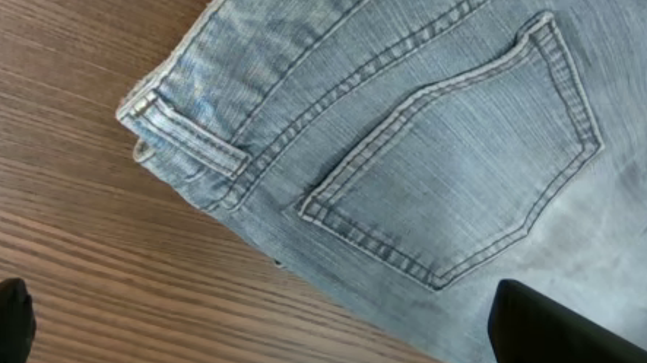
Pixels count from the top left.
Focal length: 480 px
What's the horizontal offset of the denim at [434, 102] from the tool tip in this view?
Right by 7.4 cm.
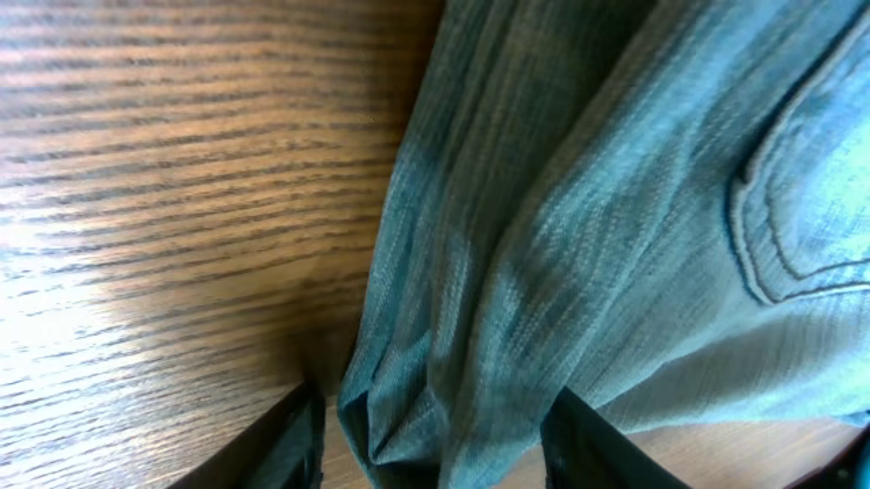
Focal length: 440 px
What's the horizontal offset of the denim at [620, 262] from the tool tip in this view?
Right by 3.4 cm.
